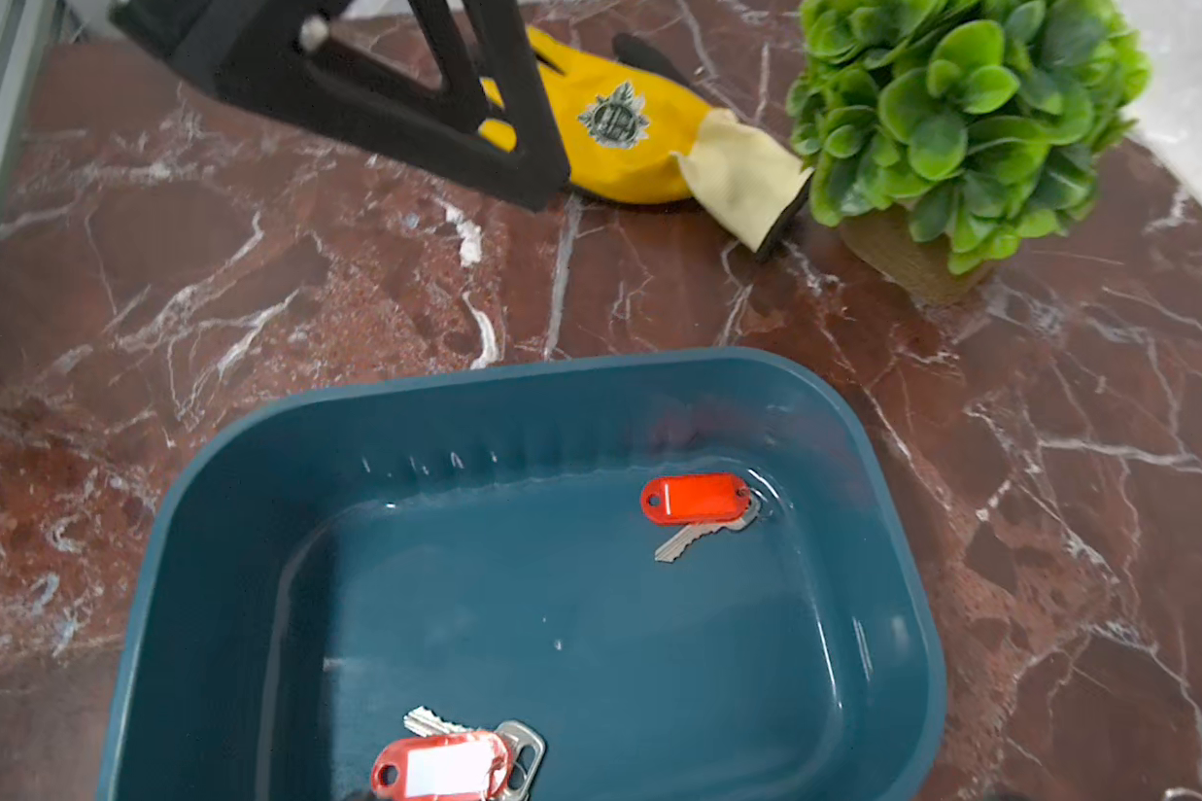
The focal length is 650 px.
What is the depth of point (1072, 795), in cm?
25.4
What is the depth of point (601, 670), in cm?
25.9
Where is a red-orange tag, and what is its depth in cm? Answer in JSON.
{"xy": [687, 500], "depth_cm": 29.3}
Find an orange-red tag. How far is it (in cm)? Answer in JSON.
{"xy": [428, 771], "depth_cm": 23.4}
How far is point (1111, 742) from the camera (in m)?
0.265
